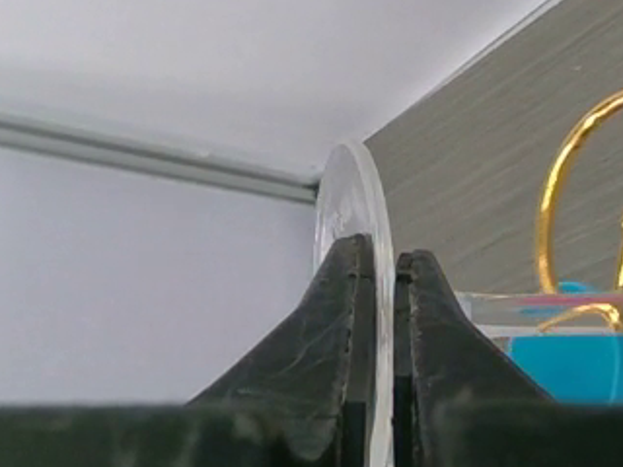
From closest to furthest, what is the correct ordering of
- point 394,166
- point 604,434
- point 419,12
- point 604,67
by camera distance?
point 604,434
point 604,67
point 419,12
point 394,166

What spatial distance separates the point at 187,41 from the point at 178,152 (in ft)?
0.766

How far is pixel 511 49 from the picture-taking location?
0.757m

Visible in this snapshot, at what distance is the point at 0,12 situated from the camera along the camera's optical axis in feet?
2.531

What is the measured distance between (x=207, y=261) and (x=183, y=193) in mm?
88

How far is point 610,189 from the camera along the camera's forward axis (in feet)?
2.034

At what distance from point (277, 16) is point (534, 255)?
1.042 feet

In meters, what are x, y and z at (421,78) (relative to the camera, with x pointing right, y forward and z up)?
(0.116, 0.864, 0.162)

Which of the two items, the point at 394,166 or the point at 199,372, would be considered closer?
the point at 394,166

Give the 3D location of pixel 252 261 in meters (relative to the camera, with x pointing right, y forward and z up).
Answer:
(-0.070, 1.065, -0.033)

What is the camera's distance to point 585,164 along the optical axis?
650 millimetres

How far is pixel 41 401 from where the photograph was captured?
901 mm

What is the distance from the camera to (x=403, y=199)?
2.893ft

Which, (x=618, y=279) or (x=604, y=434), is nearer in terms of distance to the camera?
(x=604, y=434)

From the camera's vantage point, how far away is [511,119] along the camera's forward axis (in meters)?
0.743

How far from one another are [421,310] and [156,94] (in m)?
0.831

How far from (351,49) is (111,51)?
0.232 metres

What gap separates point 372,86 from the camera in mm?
879

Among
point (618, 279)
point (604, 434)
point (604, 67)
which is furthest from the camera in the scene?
point (604, 67)

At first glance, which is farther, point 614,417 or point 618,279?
point 618,279

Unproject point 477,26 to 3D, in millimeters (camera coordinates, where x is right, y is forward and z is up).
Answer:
(158, 772, 196)

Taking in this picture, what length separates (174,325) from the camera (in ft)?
3.260

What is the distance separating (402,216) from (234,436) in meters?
0.850
